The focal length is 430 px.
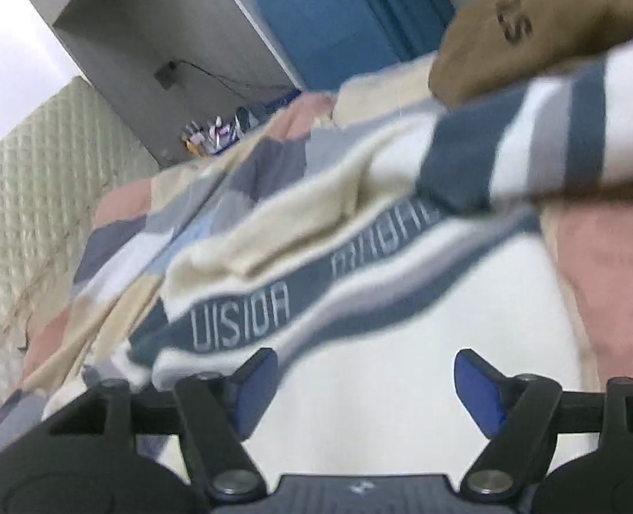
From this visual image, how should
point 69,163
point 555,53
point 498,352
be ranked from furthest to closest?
point 69,163 → point 555,53 → point 498,352

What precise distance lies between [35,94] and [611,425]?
1637 millimetres

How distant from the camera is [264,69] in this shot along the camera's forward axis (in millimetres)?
1524

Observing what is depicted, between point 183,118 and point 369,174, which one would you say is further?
point 183,118

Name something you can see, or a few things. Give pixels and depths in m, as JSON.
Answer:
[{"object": "brown garment", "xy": [562, 4], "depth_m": 0.342}]

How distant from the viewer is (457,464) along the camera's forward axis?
0.223m

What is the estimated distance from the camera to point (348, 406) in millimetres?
301

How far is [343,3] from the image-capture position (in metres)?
1.283

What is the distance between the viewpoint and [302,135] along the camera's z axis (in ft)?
2.673

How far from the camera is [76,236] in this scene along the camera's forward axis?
111.2 centimetres

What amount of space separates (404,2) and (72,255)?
175.0 centimetres

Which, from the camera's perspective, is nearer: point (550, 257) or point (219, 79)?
point (550, 257)

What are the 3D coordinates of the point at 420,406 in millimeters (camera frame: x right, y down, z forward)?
(67, 99, 267)

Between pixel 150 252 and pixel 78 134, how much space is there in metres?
0.684

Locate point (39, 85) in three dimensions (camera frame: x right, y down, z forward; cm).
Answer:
(-98.3, -58.5, 120.4)

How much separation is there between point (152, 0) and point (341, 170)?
4.698 ft

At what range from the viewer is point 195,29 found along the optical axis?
1448 millimetres

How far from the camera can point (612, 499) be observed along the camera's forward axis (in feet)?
0.140
